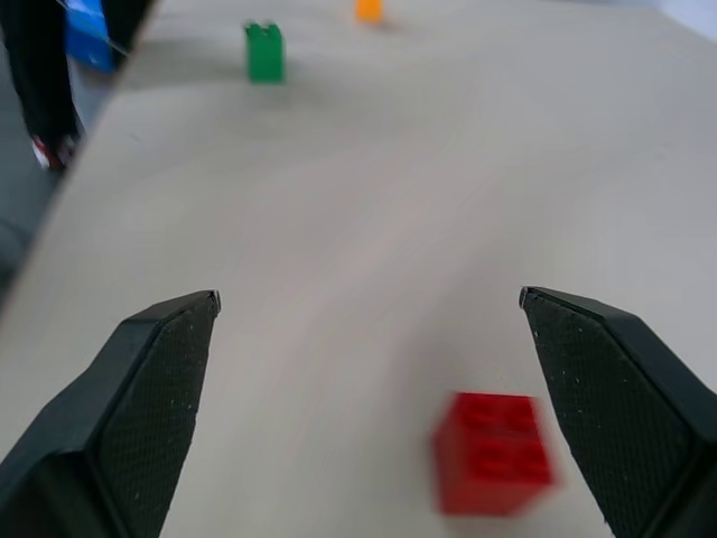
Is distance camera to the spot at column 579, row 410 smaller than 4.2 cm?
No
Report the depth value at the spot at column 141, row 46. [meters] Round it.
0.39 m
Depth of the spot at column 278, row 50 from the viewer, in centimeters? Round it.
33 cm
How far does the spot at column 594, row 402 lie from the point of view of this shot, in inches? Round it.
3 in
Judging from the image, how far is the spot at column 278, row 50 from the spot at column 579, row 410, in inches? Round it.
13 in
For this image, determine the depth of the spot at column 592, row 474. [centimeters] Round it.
7 cm
